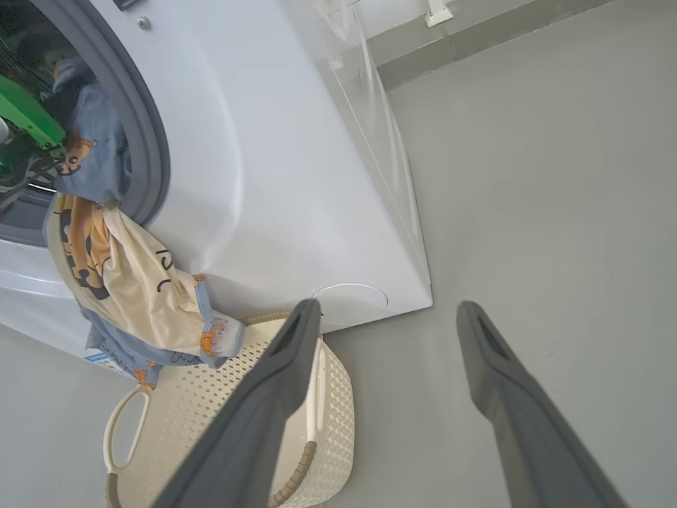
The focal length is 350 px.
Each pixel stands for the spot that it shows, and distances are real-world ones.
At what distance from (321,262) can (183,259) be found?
0.158m

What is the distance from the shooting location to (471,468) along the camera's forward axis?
35.7 centimetres

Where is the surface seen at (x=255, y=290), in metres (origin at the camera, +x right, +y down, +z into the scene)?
(-0.101, 0.045, 0.446)

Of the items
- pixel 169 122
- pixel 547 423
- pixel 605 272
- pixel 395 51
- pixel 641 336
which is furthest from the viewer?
pixel 395 51

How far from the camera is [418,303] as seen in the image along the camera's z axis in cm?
47.1

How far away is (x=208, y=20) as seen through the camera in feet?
0.728

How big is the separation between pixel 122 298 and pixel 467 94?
0.777 m

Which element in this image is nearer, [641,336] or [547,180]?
[641,336]

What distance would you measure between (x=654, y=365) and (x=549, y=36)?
0.817 metres

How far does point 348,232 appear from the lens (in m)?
0.364

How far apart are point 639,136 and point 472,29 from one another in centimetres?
53.4

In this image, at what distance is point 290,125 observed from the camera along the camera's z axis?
0.900 feet

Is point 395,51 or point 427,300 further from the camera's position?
point 395,51

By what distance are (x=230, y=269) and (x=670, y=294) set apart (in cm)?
50.5

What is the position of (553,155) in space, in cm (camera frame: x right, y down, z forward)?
(36.5, -16.8, 55.7)

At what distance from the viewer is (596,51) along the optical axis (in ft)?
2.199

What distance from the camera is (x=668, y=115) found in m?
0.494

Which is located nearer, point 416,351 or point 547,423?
point 547,423

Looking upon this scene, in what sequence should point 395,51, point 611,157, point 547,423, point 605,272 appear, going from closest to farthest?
point 547,423 → point 605,272 → point 611,157 → point 395,51

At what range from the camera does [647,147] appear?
18.90 inches

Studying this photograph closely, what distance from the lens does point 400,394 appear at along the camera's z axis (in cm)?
43.9

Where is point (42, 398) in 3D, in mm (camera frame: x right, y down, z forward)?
(-624, 307, 786)

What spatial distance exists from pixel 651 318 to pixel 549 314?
0.105 metres
